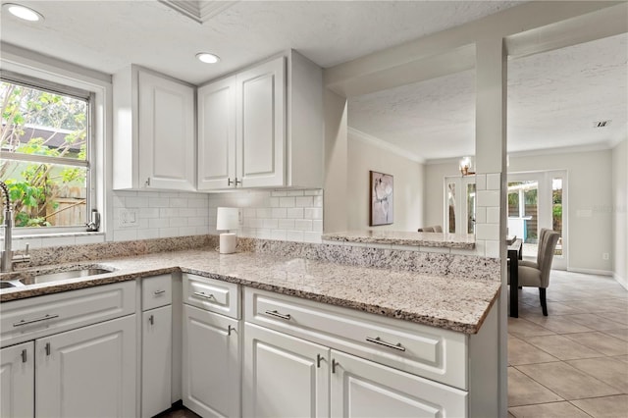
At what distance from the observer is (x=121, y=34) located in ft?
6.09

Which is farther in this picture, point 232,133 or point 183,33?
point 232,133

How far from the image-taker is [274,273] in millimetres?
1815

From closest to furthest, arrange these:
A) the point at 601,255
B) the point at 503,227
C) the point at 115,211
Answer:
the point at 503,227 < the point at 115,211 < the point at 601,255

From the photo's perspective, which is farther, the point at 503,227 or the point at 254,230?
the point at 254,230

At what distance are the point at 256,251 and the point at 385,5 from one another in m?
1.88

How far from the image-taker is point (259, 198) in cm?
268

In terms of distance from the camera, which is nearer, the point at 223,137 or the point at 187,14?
the point at 187,14

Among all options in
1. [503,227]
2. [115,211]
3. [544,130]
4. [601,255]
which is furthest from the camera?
[601,255]

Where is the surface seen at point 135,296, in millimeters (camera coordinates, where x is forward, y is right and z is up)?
(1813, -992, -489)

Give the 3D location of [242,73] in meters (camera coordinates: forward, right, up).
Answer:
(2.28, -0.50, 0.95)

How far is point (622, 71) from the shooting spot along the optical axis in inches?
105

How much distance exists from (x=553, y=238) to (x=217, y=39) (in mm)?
3928

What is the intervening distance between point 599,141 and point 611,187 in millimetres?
828

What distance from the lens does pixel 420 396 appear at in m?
1.14

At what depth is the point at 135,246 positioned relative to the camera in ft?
8.14

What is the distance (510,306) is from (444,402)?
321cm

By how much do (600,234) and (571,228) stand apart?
0.40 metres

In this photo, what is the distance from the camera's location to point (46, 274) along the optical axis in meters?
1.95

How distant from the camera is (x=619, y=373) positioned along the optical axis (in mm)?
2457

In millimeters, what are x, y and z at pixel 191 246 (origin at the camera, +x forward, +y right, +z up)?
(2867, -1076, -333)

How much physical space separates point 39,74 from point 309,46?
1.75 m

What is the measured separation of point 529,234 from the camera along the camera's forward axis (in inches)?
252
